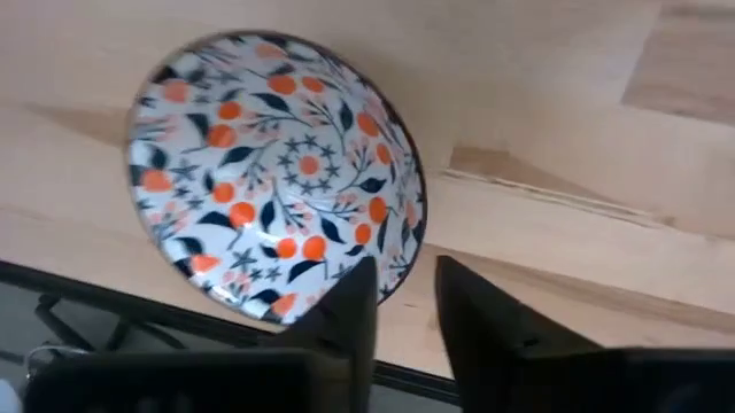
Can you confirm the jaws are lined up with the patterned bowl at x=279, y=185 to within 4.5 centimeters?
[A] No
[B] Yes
[A]
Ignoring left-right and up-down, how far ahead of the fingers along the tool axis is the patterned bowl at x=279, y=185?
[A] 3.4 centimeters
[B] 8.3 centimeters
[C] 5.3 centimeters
[B]
